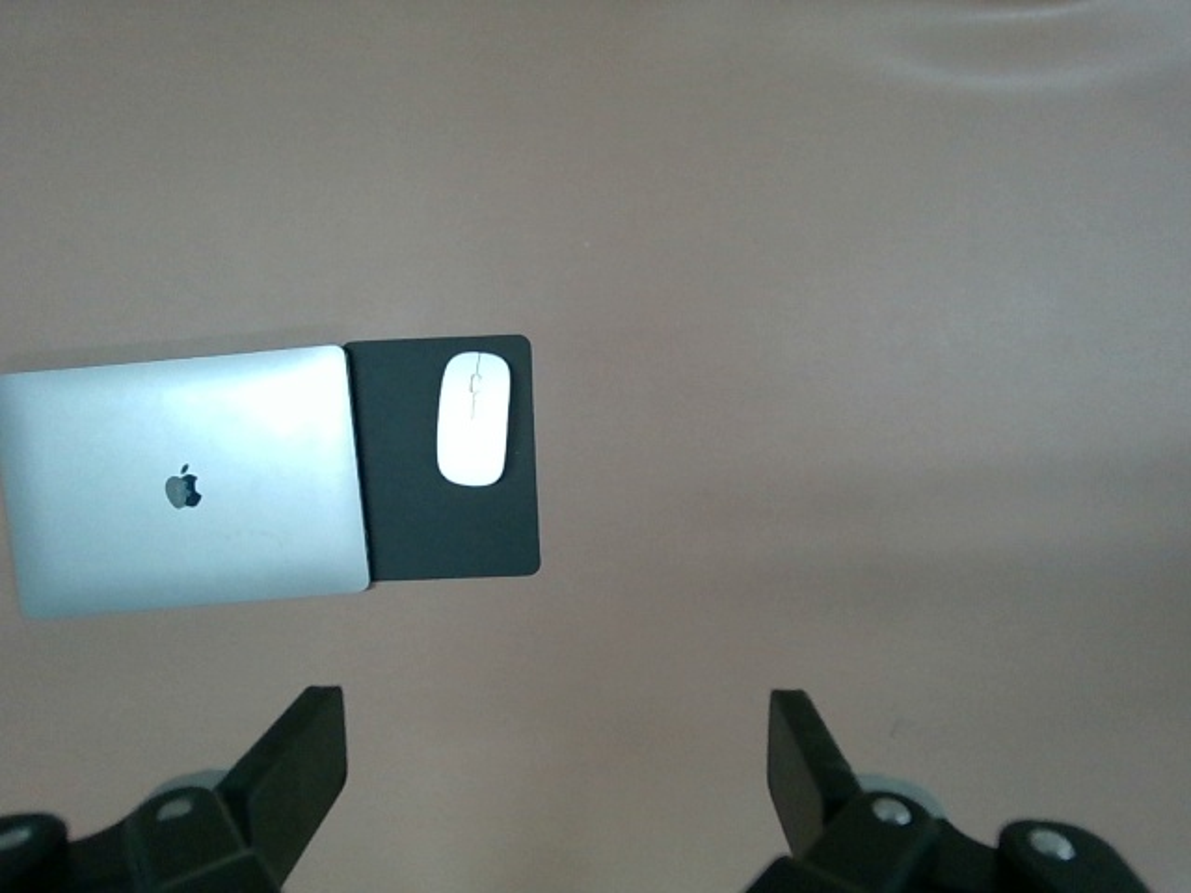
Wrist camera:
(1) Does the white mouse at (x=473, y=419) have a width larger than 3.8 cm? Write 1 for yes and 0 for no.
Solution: 1
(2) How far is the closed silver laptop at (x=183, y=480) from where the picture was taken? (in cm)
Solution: Depth: 61.2 cm.
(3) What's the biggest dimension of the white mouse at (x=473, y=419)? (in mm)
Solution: 114 mm.
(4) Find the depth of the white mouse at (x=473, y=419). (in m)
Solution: 0.612 m from the camera.
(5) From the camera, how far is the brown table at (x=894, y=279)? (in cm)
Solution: Its depth is about 62.2 cm.
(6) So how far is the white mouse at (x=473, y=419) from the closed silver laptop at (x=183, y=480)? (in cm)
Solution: It's about 25.4 cm.
